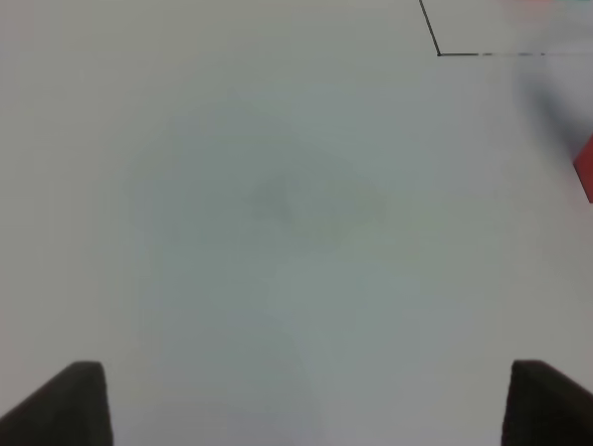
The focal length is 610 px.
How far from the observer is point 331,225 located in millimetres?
420

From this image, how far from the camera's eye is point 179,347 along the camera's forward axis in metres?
0.36

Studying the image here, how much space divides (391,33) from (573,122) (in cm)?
16.6

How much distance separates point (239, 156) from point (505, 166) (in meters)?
0.20

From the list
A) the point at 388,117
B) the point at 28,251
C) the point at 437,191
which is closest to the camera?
the point at 28,251

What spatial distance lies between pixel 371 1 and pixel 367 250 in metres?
0.26

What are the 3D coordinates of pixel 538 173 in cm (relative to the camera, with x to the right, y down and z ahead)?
(17.8, -3.6, 45.7)

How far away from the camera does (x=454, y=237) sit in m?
0.42

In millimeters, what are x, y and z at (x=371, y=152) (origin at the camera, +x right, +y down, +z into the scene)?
(56, -53, 458)

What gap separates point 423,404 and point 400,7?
0.36m

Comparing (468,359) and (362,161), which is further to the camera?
(362,161)

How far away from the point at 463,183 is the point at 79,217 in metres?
0.27

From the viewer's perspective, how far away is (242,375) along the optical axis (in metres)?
0.36

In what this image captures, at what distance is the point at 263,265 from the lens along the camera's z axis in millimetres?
398

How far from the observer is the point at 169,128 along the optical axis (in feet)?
1.50

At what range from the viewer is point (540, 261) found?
0.41 metres

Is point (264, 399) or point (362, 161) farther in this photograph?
point (362, 161)

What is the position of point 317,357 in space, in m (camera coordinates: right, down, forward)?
(0.012, 0.080, 0.365)

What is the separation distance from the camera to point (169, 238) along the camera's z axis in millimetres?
405

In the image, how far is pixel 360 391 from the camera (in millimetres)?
356

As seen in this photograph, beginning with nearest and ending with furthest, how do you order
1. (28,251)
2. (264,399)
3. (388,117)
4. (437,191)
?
(264,399) < (28,251) < (437,191) < (388,117)

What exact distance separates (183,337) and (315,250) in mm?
103

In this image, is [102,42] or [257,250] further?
[102,42]
